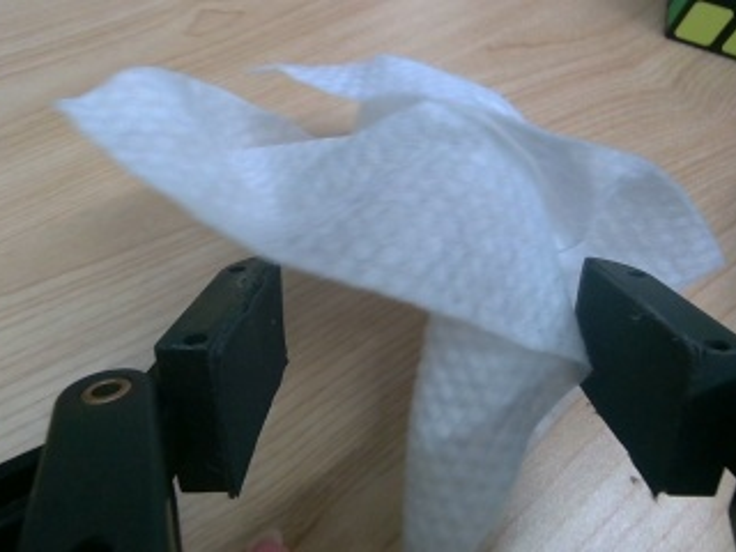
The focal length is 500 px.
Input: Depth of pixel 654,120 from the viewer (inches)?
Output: Approximately 6.7 in.
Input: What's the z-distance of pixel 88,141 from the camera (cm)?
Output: It's roughly 14.4 cm from the lens.
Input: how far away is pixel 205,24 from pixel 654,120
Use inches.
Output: Best guess: 6.2 in.
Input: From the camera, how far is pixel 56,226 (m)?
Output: That's 0.132 m.
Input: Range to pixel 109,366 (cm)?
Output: Pixel 109,366 sits about 11.7 cm away.
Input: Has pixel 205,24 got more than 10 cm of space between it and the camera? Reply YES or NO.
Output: YES
